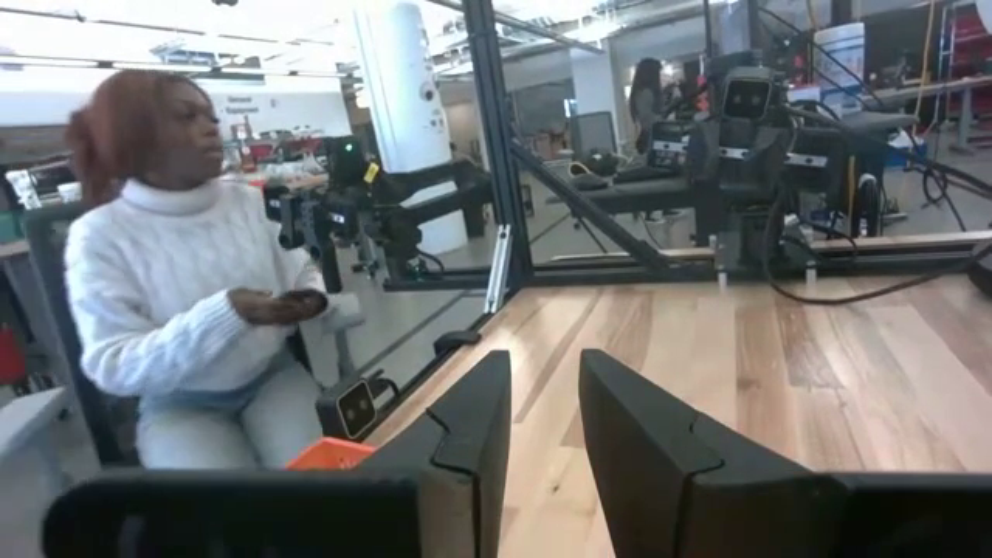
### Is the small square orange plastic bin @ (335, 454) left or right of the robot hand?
left

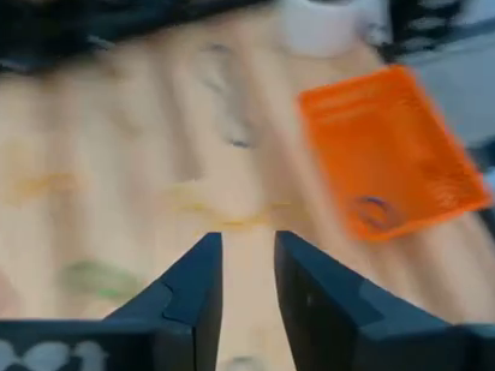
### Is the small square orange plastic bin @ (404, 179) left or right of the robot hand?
right

